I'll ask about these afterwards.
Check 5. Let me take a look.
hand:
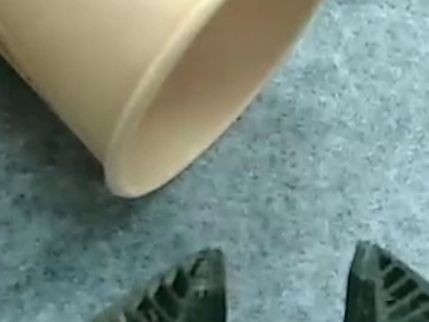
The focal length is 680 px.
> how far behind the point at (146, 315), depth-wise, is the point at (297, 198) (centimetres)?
7.1
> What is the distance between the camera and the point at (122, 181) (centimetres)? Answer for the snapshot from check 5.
13.9
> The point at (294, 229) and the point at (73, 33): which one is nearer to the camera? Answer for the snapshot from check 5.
point at (73, 33)
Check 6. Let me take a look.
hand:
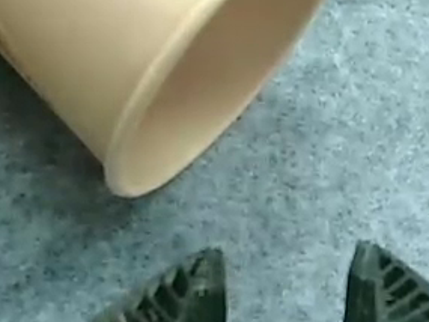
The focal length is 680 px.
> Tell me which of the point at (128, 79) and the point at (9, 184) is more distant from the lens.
point at (9, 184)
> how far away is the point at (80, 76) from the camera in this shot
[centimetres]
12.2
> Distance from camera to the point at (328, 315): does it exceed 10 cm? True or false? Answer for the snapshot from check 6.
true
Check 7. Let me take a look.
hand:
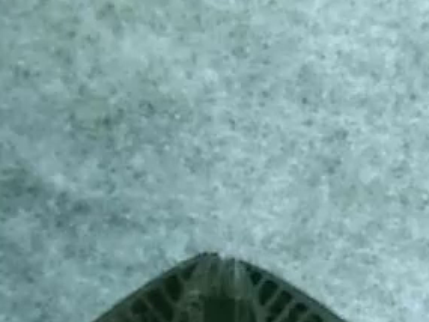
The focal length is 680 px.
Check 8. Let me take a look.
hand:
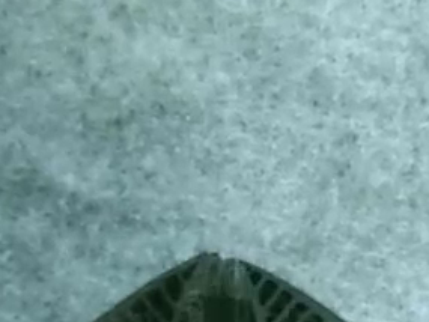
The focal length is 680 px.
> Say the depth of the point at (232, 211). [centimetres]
13.1
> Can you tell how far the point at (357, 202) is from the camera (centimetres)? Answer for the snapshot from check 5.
18.4
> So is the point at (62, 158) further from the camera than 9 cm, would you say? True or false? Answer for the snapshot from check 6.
true
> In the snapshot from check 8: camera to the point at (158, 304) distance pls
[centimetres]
11.2
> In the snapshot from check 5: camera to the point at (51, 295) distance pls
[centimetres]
16.4
